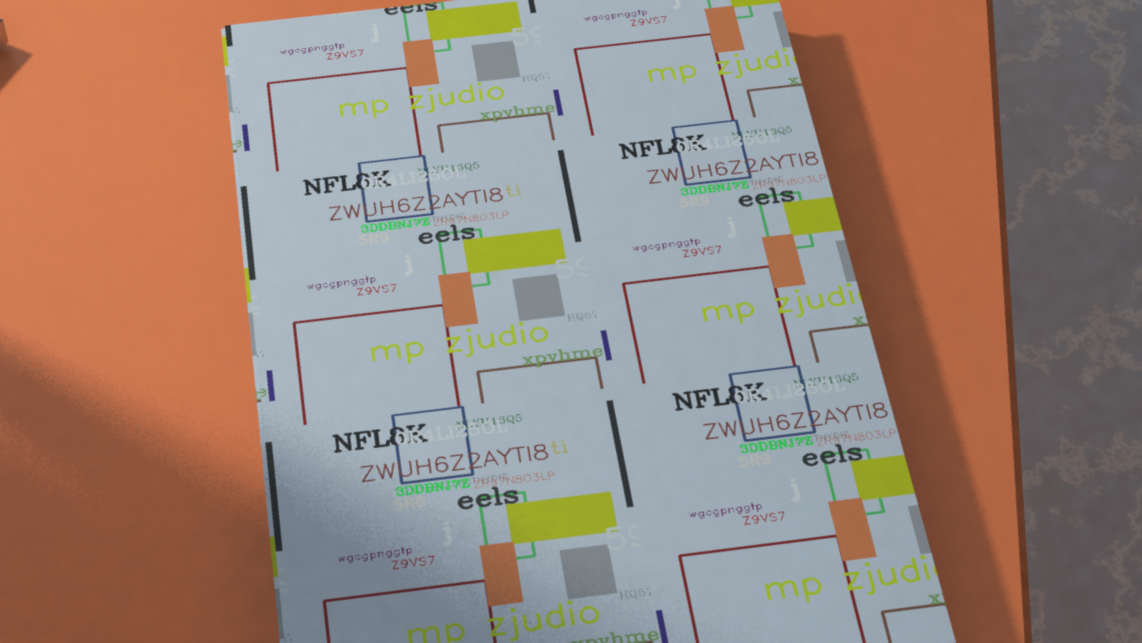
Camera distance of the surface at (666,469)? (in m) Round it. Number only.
0.60

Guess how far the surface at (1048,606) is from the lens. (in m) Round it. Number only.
1.34

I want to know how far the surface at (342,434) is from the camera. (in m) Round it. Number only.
0.61

